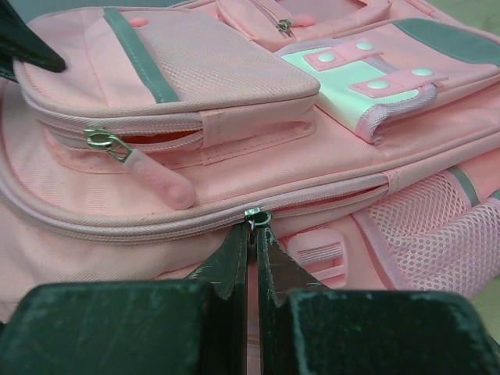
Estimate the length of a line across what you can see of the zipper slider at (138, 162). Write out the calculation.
Physical size ≈ 4.7 cm
Edges: (94, 128), (192, 204)
Size in the image = √((192 − 94)² + (204 − 128)²) = 124 px
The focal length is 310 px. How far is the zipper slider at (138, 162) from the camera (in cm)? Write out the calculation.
Depth = focal length × physical size ÷ size in the image = 310 × 4.7 ÷ 124 = 11.8 cm
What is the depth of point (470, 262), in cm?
15.5
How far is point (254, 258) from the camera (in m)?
0.125
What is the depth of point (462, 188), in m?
0.166
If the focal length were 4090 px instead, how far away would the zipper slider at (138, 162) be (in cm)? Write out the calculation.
Depth = focal length × physical size ÷ size in the image = 4090 × 4.7 ÷ 124 = 155.0 cm
